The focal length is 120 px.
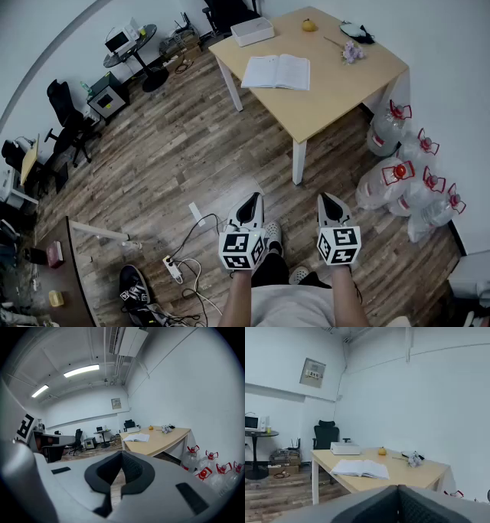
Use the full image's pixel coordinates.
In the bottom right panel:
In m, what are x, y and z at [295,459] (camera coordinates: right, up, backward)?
(-1.407, -0.659, -2.287)

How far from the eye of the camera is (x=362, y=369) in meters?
2.371

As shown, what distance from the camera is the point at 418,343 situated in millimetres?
1465

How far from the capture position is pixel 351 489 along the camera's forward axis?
2.023 feet

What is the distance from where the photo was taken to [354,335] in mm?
2582

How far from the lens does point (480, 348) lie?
0.847m

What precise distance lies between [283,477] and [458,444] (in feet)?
8.454

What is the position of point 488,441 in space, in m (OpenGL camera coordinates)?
(1.091, -0.157, -0.785)

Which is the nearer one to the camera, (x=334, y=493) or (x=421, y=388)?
(x=421, y=388)

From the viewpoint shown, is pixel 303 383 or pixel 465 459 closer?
pixel 465 459

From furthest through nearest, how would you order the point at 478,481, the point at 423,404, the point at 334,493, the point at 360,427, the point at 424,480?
the point at 360,427, the point at 334,493, the point at 423,404, the point at 478,481, the point at 424,480

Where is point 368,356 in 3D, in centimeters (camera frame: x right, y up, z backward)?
(-3.2, 137.1, -229.5)

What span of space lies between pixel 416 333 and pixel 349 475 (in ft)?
6.689

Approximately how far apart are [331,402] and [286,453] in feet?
4.625

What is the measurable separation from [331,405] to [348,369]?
0.917 meters

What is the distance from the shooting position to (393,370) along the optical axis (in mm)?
1763

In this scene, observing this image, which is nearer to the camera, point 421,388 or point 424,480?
point 424,480

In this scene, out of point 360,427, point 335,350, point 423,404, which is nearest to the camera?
point 423,404

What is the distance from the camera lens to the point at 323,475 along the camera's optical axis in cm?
224.2

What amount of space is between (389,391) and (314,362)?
6.077 feet

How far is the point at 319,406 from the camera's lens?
8.858 feet

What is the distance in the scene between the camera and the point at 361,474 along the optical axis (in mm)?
723

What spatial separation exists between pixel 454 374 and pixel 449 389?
18.2cm
